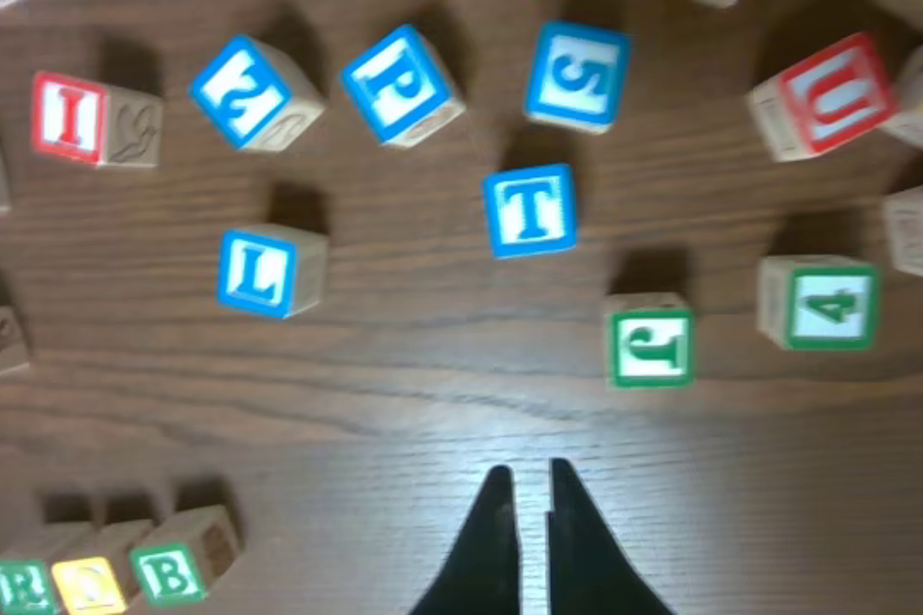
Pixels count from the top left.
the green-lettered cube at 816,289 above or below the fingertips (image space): above
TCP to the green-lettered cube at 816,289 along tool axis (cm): 10.7
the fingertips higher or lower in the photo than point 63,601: higher
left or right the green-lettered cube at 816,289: right
